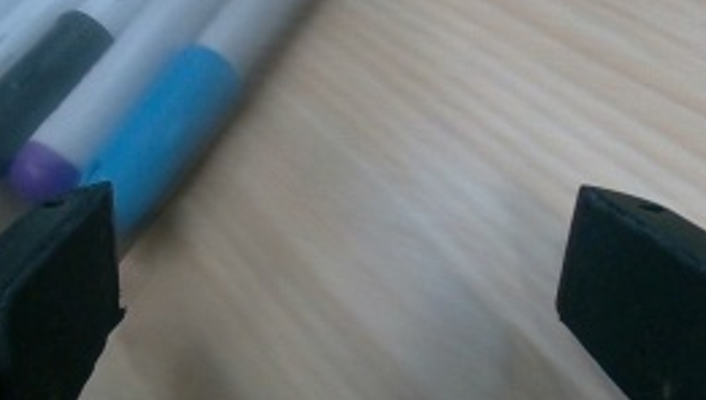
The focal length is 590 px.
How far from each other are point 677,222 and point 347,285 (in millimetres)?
61

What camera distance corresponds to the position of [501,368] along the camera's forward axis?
116mm

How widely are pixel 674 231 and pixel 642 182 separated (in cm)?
6.2

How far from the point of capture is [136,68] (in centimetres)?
13.1

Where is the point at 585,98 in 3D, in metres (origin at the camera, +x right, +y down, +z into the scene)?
(0.056, -0.025, 0.151)

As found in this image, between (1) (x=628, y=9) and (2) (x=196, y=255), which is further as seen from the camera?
(1) (x=628, y=9)

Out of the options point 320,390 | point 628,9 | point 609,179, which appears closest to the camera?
point 320,390

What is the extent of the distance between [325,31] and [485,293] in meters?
0.084

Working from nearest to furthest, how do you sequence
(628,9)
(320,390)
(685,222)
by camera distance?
(685,222), (320,390), (628,9)

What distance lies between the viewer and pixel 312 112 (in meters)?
0.147

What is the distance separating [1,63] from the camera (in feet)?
0.412

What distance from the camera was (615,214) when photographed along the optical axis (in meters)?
0.086

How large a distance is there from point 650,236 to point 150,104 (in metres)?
0.101

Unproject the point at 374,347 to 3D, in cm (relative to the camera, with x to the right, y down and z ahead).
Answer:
(0.4, 2.9, 11.7)

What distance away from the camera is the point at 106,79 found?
5.04 inches

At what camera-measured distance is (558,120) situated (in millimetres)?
147

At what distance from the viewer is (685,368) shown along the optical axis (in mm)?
75

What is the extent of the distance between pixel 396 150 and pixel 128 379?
0.256 feet

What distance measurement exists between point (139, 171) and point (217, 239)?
0.023 meters

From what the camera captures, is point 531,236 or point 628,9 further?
point 628,9

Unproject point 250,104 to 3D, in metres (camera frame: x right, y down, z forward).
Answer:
(-0.027, -0.025, 0.149)

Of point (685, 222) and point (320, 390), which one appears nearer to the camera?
point (685, 222)

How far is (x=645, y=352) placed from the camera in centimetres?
8.1
